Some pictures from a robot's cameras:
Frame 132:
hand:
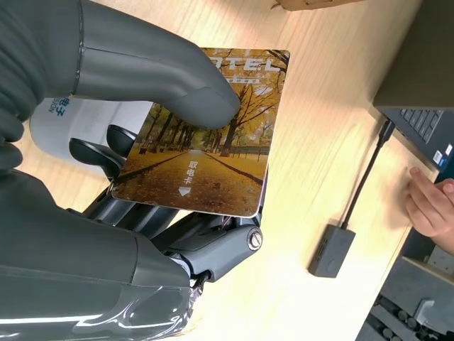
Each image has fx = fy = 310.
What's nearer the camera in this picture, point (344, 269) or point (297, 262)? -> point (297, 262)
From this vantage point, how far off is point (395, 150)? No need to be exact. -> around 0.43m
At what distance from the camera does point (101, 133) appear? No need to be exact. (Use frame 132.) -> around 0.19m
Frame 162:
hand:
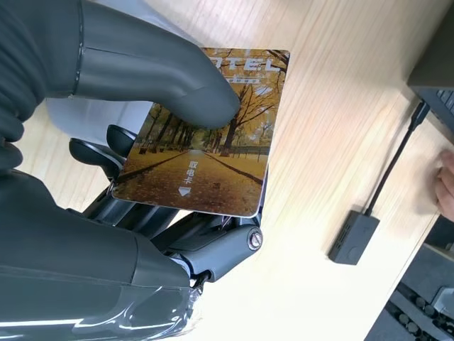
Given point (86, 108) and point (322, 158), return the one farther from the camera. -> point (322, 158)
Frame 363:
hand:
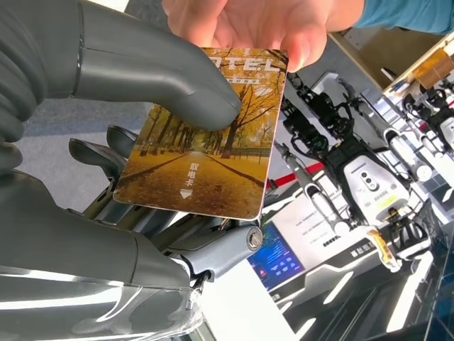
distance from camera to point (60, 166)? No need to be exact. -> around 2.02m
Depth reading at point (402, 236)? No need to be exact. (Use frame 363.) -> around 1.78m
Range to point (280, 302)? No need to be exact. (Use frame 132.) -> around 0.38m
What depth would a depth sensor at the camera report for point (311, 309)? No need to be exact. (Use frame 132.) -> around 0.43m
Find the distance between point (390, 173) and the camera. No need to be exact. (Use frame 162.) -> around 0.37m
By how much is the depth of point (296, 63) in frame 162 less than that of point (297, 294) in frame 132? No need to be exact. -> 0.14m
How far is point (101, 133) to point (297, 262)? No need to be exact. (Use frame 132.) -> around 0.28m
